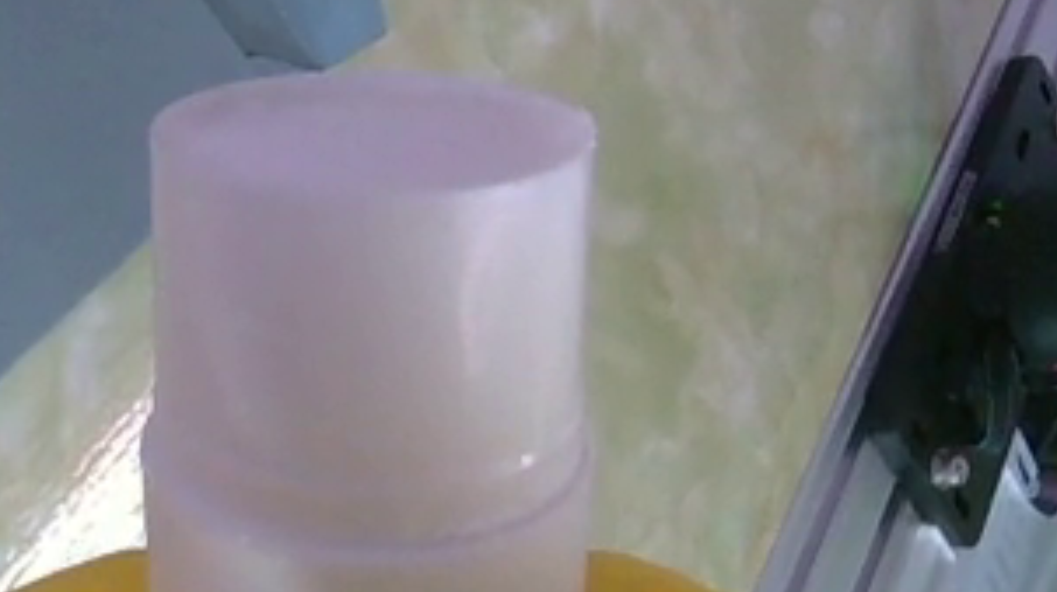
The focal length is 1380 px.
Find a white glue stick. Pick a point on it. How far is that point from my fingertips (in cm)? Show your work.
Where the fingertips would meet: pixel (362, 548), depth ≈ 9.5 cm
White glue stick: pixel (362, 401), depth ≈ 6.3 cm
Ahead = object depth − fingertip depth = 6.3 − 9.5 = -3.2 cm
Right of the fingertips ≈ 0.0 cm
Down from the fingertips ≈ -1.7 cm
Straight-line distance = √(ahead² + right² + down²) = √((-3.2)² + 0.0² + (-1.7)²) = 3.6 cm
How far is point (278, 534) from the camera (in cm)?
6.4
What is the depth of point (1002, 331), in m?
0.476
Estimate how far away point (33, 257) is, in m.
0.262
